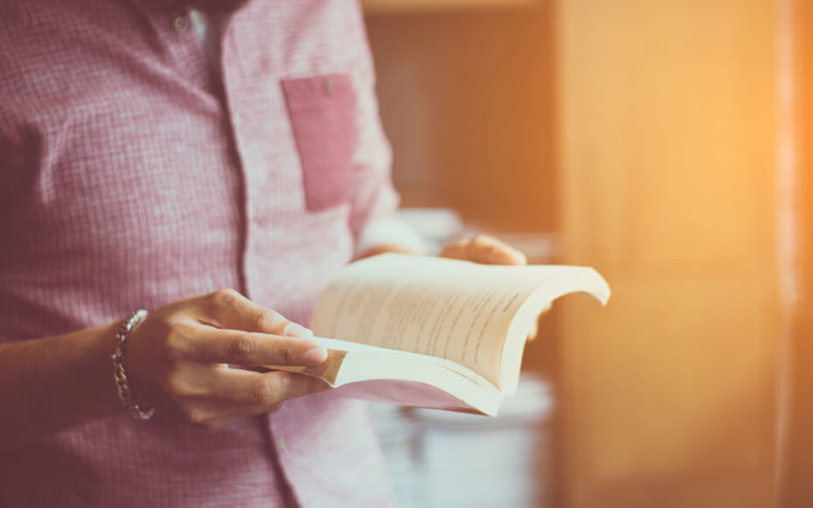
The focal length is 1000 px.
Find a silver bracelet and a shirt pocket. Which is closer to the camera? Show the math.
Silver bracelet: at (122, 373), depth ≈ 72.7 cm
Shirt pocket: at (323, 136), depth ≈ 92.6 cm
Comparison: 72.7 < 92.6
Closer: silver bracelet
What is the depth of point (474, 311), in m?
0.72
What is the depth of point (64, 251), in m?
0.81
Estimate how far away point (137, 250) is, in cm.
82.0
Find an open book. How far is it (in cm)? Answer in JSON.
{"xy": [434, 327], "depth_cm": 73.5}
